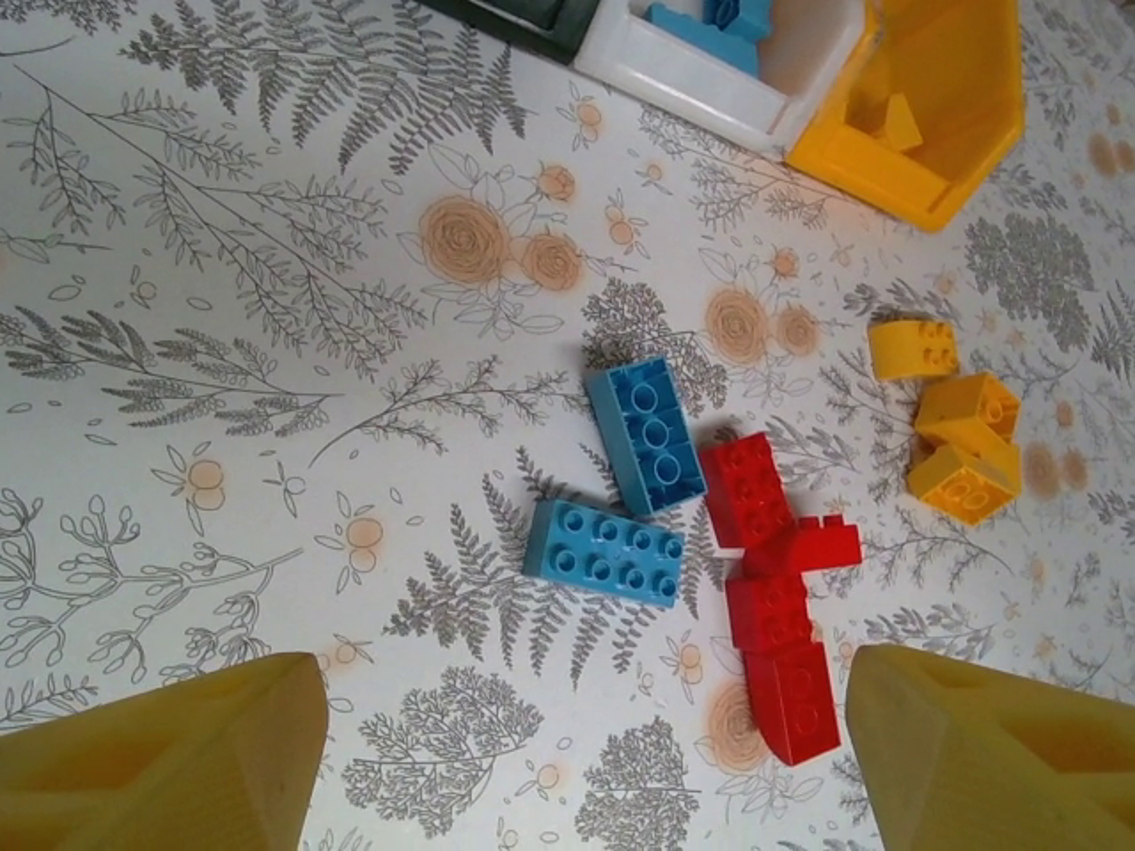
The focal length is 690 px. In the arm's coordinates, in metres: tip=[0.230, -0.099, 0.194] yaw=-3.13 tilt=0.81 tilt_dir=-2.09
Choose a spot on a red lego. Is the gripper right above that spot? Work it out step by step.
Red lego: pixel (790, 683)
Spot straight below the gripper: (352, 620)
Gap right in the picture ~ 0.185 m
Gap up in the picture ~ -0.032 m
Picture right, in the arm's axes = (cos(yaw), sin(yaw)) = (cos(-3.13), sin(-3.13)) = (-1.000, -0.012)
Picture up, in the arm's axes = (-sin(yaw), cos(yaw)) = (0.012, -1.000)
Move = gap right * picture right + gap up * picture up = 0.185 * (-1.000, -0.012) + (-0.032) * (0.012, -1.000) = (-0.185, 0.030) m
Goal = tip + move = (0.230, -0.099) + (-0.185, 0.030) = (0.045, -0.069) m
Length of the move = sqrt((-0.185)**2 + 0.030**2) = 0.187 m
Lined up (within 0.02 m)? 0.187 >= 0.02, so no
